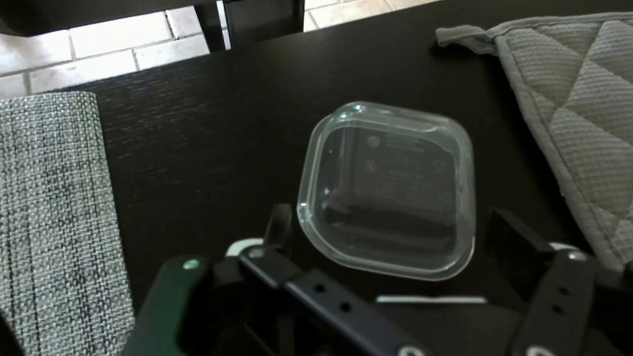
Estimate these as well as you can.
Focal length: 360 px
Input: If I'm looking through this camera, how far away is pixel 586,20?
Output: 26.3 cm
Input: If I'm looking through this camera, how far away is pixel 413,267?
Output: 17.3 cm
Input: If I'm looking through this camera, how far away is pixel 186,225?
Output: 18.1 cm
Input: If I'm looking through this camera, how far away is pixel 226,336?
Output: 16.1 cm
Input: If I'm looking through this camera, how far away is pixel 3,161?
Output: 18.0 cm
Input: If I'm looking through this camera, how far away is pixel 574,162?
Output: 20.7 cm
